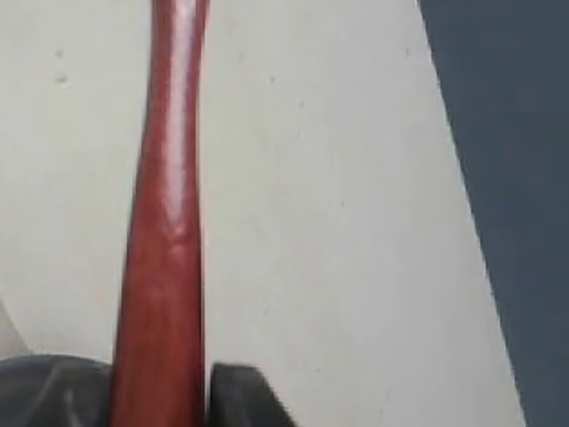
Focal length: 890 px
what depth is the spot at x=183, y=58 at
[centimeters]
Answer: 11.0 cm
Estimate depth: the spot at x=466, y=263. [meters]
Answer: 0.592 m
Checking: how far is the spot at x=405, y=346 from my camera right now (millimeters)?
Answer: 535 mm
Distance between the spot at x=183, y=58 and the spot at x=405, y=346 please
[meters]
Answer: 0.443 m
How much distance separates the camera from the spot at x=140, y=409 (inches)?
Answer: 4.0 in
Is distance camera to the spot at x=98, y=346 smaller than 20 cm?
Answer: nope
